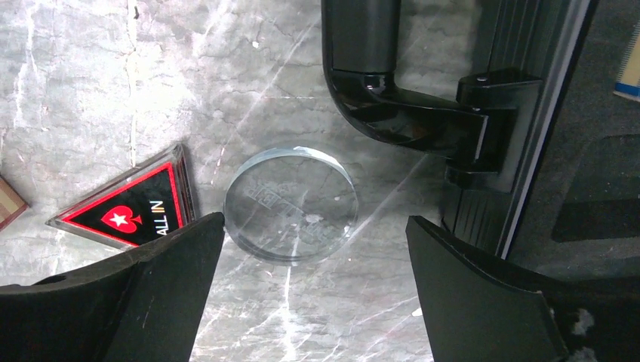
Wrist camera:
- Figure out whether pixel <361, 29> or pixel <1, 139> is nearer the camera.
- pixel <361, 29>
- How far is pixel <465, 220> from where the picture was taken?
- 13.9 cm
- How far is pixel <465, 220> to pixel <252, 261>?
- 10.9 cm
